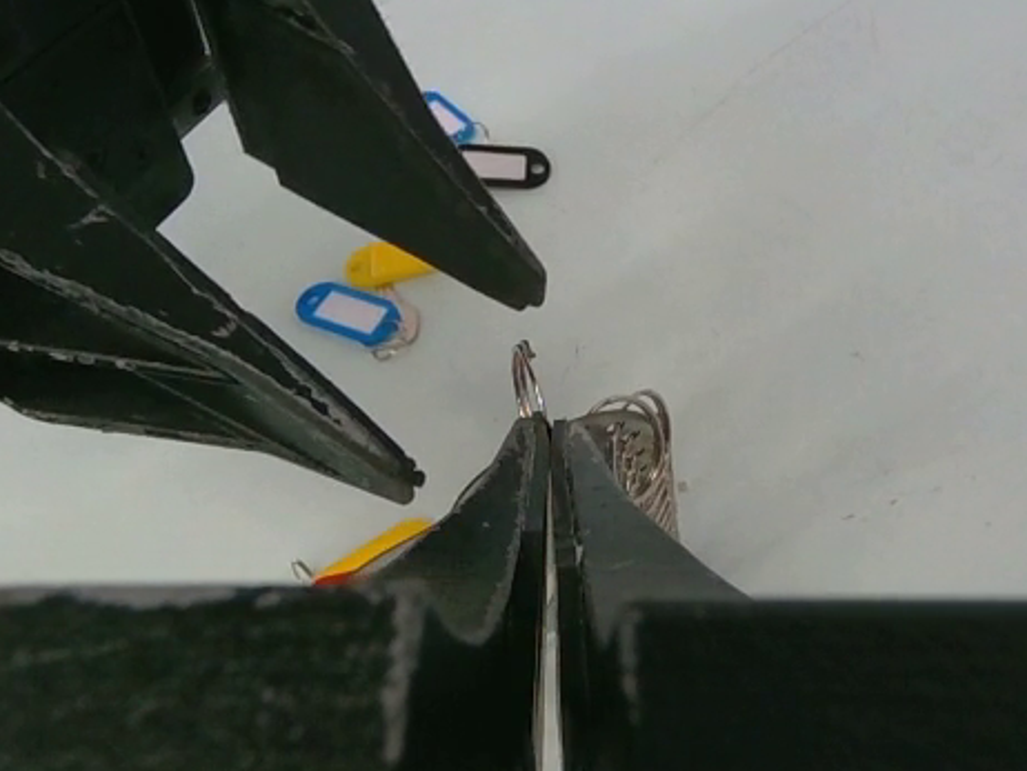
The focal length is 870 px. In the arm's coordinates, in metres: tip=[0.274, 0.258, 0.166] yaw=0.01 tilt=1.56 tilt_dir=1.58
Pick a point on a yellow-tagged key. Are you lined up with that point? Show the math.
Yellow-tagged key: at (376, 267)
Where the gripper would land if it went straight down: (601, 697)
Gap right in the image ≈ -0.090 m
Gap up in the image ≈ 0.175 m
Image right, in the arm's axes = (cos(yaw), sin(yaw)) = (cos(0.01), sin(0.01)) = (1.000, 0.010)
Image up, in the arm's axes = (-sin(yaw), cos(yaw)) = (-0.010, 1.000)
Move = gap right * image right + gap up * image up = -0.090 * (1.000, 0.010) + 0.175 * (-0.010, 1.000) = (-0.092, 0.174) m
Target = tip + move = (0.274, 0.258) + (-0.092, 0.174) = (0.182, 0.432) m
Distance to move = sqrt((-0.092)^2 + 0.174^2) = 0.197 m
Lined up (within 0.02 m)? 0.197 >= 0.02, so no
